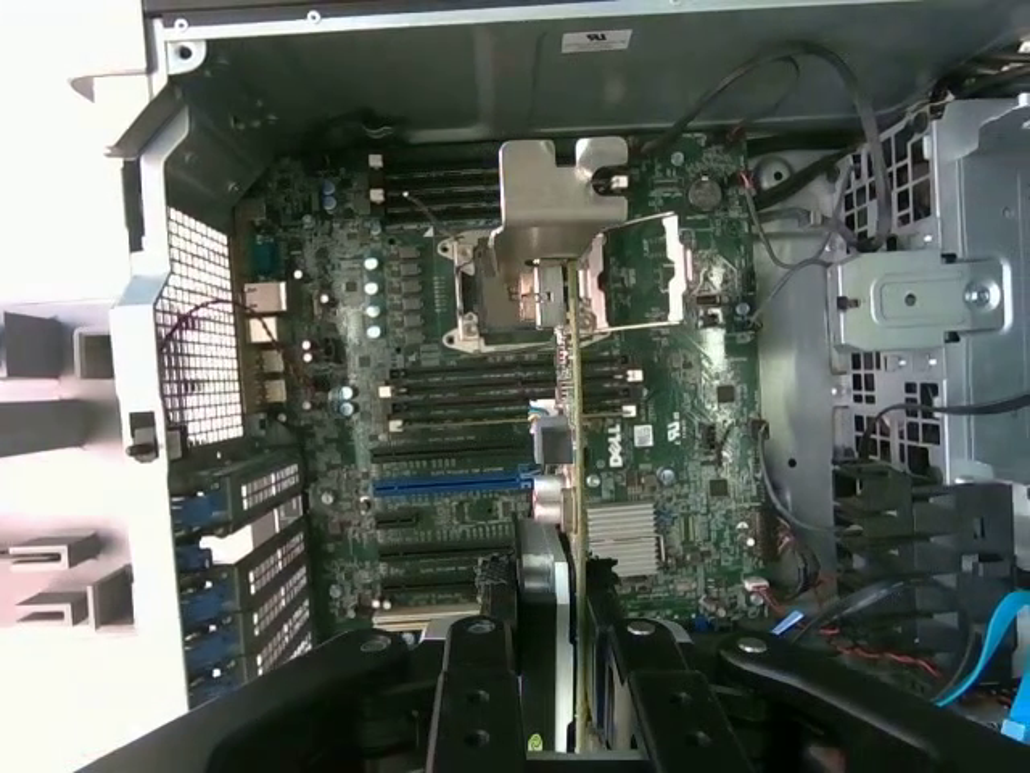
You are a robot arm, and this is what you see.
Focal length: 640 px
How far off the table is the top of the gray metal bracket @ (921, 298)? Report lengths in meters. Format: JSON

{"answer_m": 0.096}

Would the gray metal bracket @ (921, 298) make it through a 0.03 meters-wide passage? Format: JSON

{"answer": false}

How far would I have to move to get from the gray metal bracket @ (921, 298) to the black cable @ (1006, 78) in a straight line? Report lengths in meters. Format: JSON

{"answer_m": 0.109}

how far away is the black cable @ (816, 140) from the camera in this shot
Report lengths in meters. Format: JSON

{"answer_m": 0.395}

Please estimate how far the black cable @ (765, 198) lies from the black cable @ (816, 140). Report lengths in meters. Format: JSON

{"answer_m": 0.048}

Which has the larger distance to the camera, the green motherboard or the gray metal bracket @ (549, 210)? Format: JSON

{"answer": "green motherboard"}

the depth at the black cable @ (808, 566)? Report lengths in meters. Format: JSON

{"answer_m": 0.393}

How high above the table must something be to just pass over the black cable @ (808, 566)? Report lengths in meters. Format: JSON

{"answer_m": 0.019}

